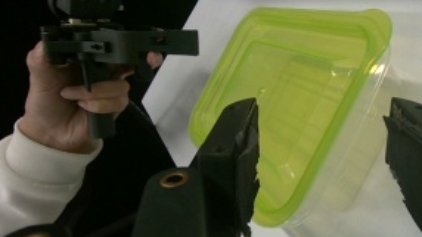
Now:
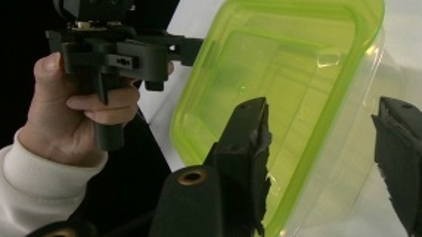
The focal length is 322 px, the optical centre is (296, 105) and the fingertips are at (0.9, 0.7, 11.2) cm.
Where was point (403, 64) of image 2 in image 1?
[403, 78]
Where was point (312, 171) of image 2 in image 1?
[320, 169]
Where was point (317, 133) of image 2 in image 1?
[327, 136]
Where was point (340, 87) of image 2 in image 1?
[350, 96]
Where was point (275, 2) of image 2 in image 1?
[293, 18]
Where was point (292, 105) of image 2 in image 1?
[304, 111]
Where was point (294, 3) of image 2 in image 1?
[311, 20]
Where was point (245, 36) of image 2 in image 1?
[264, 46]
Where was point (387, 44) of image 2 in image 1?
[391, 60]
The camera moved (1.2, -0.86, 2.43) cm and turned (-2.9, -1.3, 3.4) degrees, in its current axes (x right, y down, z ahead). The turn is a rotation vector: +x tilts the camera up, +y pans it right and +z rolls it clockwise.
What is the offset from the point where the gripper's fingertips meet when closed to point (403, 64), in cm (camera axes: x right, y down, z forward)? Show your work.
Same point in image 1: (403, 78)
Lens distortion: small
Corrected for the turn = (403, 78) rotated by (2.9, 1.3, -3.4) degrees = (410, 55)
Disparity in y = 55 - 64 = -9 px, too small to triangulate
Depth ≈ 15.8 cm
Right of the camera = (x - centre x) * depth / focal length = (403 - 296) * 15.8 / 322 = 5.3 cm
Down from the camera = (y - centre y) * depth / focal length = (64 - 105) * 15.8 / 322 = -2.0 cm
Offset = (right, down, depth) - fingertips = (5.3, -2.0, 15.8) - (0.9, 0.7, 11.2) = (4.4, -2.7, 4.6) cm
Is that point where the fingertips would close? no
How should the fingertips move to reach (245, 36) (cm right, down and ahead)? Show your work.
Same point in image 1: (264, 46)
Lens distortion: small
Corrected for the turn = (264, 46) rotated by (2.9, 1.3, -3.4) degrees = (267, 31)
Disparity in x = 267 - 245 = 22 px
Pixels from centre = 267 - 296 = -29 px
Depth = (focal length * move right - pixels from centre * move ahead) / disparity = (322 * 1.2 - (-29) * 2.43) / 22 = (386.4 - (-70.47)) / 22 = 456.87 / 22 = 20.8 cm
Right of the camera = (x - centre x) * depth / focal length = (245 - 296) * 20.8 / 322 = -3.3 cm
Down from the camera = (y - centre y) * depth / focal length = (36 - 105) * 20.8 / 322 = -4.5 cm
Offset = (right, down, depth) - fingertips = (-3.3, -4.5, 20.8) - (0.9, 0.7, 11.2) = (-4.2, -5.2, 9.6) cm
Is that point where the fingertips would close? no
